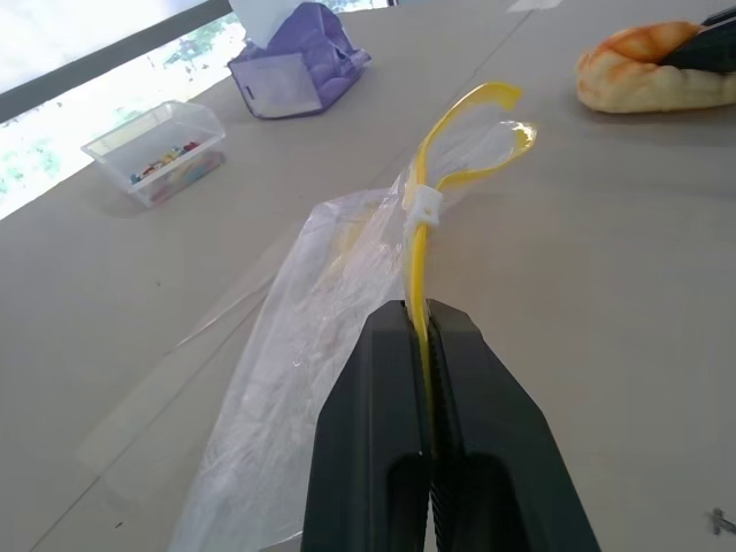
What's the distance to the surface at [290, 59] from the camera position? Tell me briefly.
Answer:
Maybe 0.410 m.
Give me the depth of the surface at [47, 475]. Answer in a sentence.
Answer:
I'd estimate 0.208 m.
Estimate the camera's range to the surface at [128, 499]. Answer in a sentence.
Answer:
Its depth is about 0.185 m.
Are the camera and the surface at [524, 413] more than 0.034 m apart? Write 1 for yes and 0 for no.
Answer:
1
